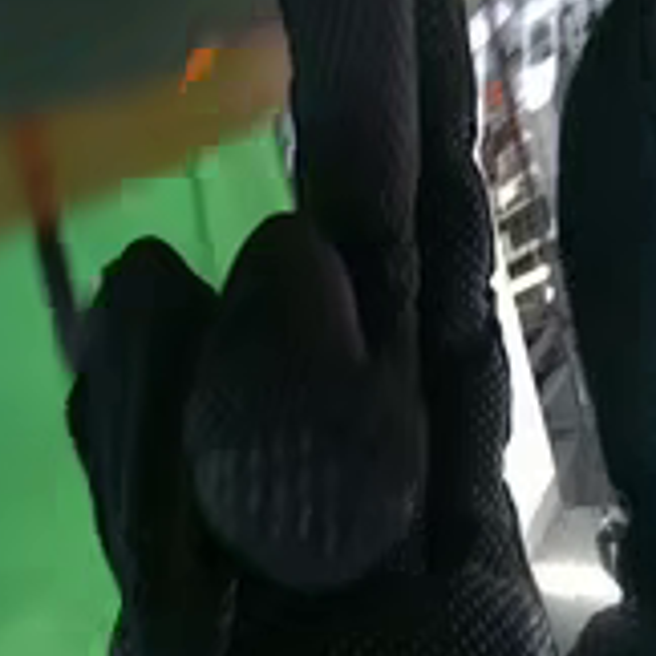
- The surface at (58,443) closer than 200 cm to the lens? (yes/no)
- Yes
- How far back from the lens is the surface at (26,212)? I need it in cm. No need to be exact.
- Around 34 cm
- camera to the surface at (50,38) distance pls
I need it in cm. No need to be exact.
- Around 23 cm
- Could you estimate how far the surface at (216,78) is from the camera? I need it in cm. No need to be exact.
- Around 37 cm
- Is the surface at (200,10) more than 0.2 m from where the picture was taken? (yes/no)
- Yes
